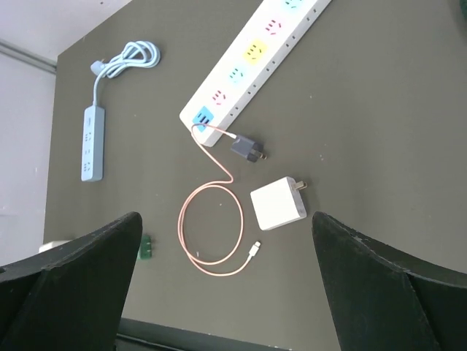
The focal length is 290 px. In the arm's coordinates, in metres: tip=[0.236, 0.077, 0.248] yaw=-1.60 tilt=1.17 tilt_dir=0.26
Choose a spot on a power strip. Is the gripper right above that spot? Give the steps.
Power strip: at (279, 22)
Spot straight below the gripper: (340, 229)
Error right in the picture ~ -0.050 m
Error up in the picture ~ 0.283 m
Picture right, in the arm's axes = (cos(yaw), sin(yaw)) = (cos(-1.60), sin(-1.60)) = (-0.029, -1.000)
Picture up, in the arm's axes = (-sin(yaw), cos(yaw)) = (1.000, -0.029)
Move = error right * picture right + error up * picture up = -0.050 * (-0.029, -1.000) + 0.283 * (1.000, -0.029) = (0.284, 0.042) m
Target = tip + move = (0.236, 0.077) + (0.284, 0.042) = (0.520, 0.119) m
Distance to move = sqrt(0.284**2 + 0.042**2) = 0.287 m
Lined up (within 0.02 m)? 0.287 >= 0.02, so no
